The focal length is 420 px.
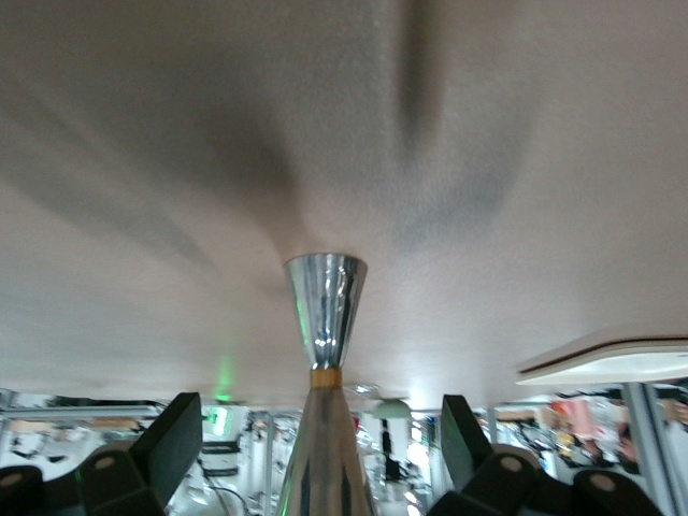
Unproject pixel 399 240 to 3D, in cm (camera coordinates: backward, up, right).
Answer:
(-17.0, 0.9, 2.1)

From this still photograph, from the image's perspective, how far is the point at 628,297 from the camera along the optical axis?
25.3 cm

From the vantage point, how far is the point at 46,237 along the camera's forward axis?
0.162 m

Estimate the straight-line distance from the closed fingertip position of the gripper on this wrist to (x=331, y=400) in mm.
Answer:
11

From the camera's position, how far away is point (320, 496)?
0.144 metres

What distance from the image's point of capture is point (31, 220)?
0.149 metres

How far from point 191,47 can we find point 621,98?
0.315 feet

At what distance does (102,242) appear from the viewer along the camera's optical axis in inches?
6.58

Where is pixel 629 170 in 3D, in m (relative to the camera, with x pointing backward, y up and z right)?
(-0.124, 0.028, 0.085)

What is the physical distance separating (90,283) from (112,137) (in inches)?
5.36

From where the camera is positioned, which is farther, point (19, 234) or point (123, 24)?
point (19, 234)

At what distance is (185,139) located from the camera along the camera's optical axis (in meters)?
0.109

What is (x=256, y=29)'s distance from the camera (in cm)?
7.8

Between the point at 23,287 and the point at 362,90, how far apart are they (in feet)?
0.729

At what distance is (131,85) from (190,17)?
24mm

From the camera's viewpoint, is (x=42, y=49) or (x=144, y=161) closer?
(x=42, y=49)

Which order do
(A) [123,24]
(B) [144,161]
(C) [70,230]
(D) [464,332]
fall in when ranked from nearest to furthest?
(A) [123,24], (B) [144,161], (C) [70,230], (D) [464,332]

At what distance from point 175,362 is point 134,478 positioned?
0.411m

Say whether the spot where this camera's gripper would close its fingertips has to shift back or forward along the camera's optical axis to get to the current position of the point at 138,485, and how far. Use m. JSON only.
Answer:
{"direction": "back", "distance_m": 0.071}

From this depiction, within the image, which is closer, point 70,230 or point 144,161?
point 144,161

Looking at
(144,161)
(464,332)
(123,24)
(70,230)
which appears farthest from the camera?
(464,332)

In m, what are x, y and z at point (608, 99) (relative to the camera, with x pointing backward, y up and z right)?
(-0.097, 0.038, 0.061)

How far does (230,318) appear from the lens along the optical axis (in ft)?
0.940

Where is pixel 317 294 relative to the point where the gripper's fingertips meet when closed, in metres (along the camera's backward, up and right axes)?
(-0.024, 0.048, -0.003)

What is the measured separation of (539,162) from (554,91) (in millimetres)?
29

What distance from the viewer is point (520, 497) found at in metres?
0.093

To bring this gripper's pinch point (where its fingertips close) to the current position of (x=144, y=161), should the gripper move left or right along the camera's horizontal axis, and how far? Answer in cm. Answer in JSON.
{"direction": "left", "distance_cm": 4.7}
